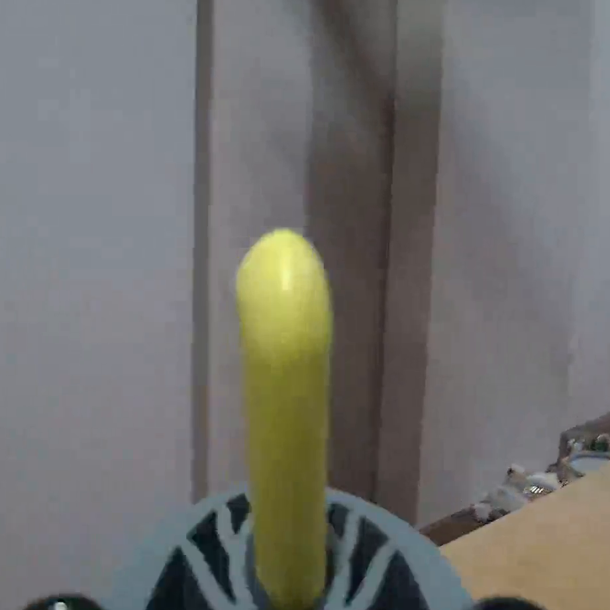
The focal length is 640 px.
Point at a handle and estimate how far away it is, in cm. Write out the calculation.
Position in the image: (283, 388)
Edges: (245, 444), (329, 439)
Size in the image = √((329 - 245)² + (444 - 439)²) = 84 px
True size ≈ 1.1 cm
Depth = focal length × true size / size in the image = 640 × 1.1 / 84 = 8.4 cm
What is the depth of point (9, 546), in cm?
123.5
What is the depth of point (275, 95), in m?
1.70
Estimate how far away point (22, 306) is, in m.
1.18
